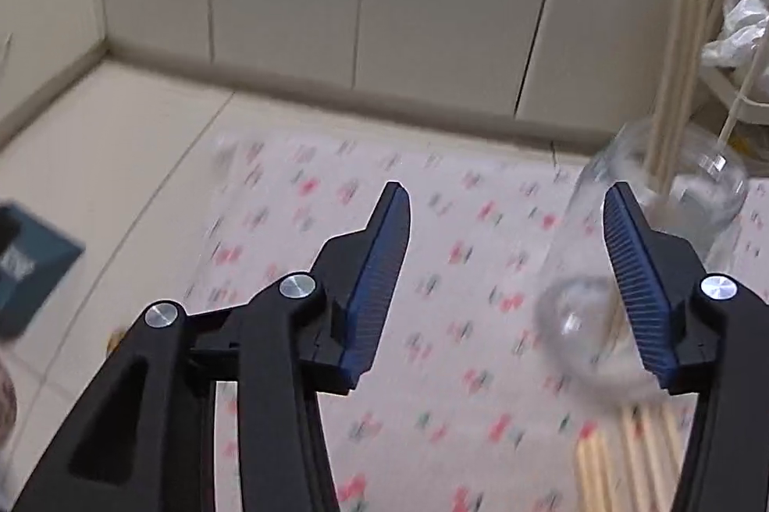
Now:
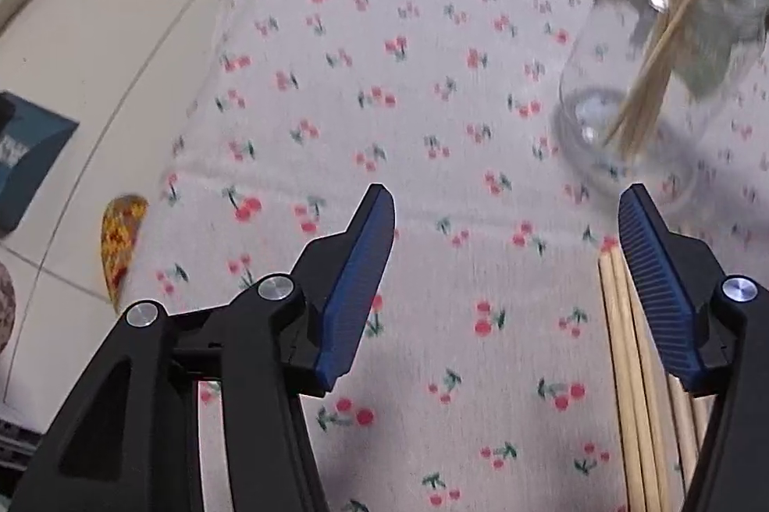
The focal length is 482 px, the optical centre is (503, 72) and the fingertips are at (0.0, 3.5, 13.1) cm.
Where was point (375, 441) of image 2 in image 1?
out of view
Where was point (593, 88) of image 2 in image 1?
[577, 276]
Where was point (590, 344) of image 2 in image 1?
out of view
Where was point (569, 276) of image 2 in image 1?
[544, 466]
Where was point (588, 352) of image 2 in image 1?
out of view
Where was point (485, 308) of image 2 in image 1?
[463, 495]
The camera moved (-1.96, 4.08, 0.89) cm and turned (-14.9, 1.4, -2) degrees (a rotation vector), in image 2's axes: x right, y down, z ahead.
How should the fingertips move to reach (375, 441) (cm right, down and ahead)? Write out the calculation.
Match in image 1: out of view, so can't triangulate
Depth by eye: about 12.2 cm
Right of the camera: about -4.3 cm
Down from the camera: about 12.3 cm
Offset = (right, down, depth) - fingertips = (-4.3, 12.3, 12.2) - (0.0, 3.5, 13.1) = (-4.3, 8.8, -0.9) cm
Would the fingertips close on that exact spot? no
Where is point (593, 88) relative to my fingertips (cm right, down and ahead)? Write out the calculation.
Match in image 1: (577, 276)
Lens distortion: too large to triangulate
Depth by eye: about 23.8 cm
Right of the camera = (x - centre x) * depth / focal length = (593 - 503) * 23.8 / 482 = 4.4 cm
Down from the camera = (y - centre y) * depth / focal length = (88 - 72) * 23.8 / 482 = 0.8 cm
Offset = (right, down, depth) - fingertips = (4.4, 0.8, 23.8) - (0.0, 3.5, 13.1) = (4.4, -2.7, 10.7) cm
Would the fingertips close on that exact spot? no
